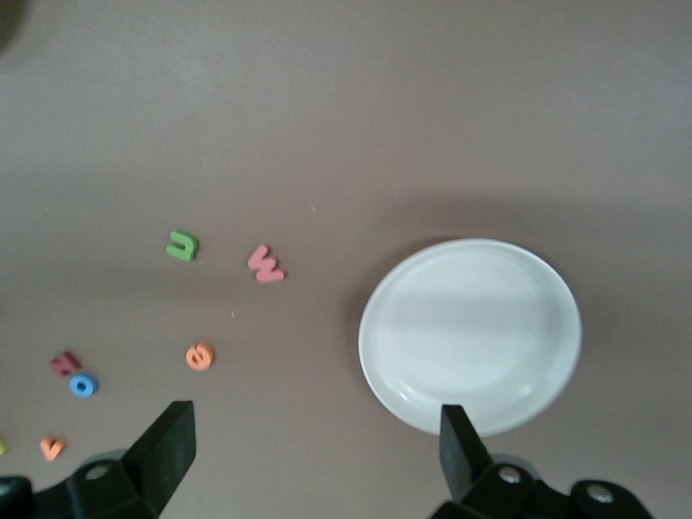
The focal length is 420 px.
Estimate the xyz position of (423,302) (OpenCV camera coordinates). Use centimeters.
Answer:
(6.9, 3.8, 38.9)

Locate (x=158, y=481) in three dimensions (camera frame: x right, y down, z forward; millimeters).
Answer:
(-56, 64, 121)

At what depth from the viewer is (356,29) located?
33.1cm

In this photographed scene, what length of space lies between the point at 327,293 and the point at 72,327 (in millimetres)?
268

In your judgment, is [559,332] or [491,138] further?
[559,332]

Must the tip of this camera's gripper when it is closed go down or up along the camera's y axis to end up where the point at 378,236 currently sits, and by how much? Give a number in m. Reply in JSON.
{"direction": "up", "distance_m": 0.082}

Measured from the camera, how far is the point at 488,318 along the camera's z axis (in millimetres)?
392

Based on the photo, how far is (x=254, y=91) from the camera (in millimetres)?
349

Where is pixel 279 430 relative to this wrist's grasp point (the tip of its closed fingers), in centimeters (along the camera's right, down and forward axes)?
(-6.4, 12.4, 28.8)

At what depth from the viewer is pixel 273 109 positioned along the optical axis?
353 millimetres

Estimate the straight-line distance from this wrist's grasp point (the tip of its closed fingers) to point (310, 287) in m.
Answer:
0.24

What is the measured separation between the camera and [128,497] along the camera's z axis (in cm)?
9.8

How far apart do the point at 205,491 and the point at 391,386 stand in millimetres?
266

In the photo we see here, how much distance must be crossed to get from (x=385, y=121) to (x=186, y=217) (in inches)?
7.86

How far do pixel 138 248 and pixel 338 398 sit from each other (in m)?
0.25

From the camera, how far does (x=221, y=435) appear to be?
45.8 centimetres

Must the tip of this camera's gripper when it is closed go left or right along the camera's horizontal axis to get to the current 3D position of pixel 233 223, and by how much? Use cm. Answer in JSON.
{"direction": "left", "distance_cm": 9.6}

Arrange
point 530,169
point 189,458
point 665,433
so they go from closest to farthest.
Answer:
point 189,458, point 530,169, point 665,433

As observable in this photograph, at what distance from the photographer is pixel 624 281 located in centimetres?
37.9

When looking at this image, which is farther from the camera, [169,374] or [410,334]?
[169,374]

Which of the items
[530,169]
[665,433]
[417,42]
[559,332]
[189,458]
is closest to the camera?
[189,458]

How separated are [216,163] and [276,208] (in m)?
0.07

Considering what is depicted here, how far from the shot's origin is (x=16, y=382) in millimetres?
453

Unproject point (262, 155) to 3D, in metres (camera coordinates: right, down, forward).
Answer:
(-0.075, -0.093, 0.365)

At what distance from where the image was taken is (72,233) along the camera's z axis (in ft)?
1.30

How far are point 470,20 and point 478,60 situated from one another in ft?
0.10

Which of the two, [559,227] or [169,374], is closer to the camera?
[559,227]
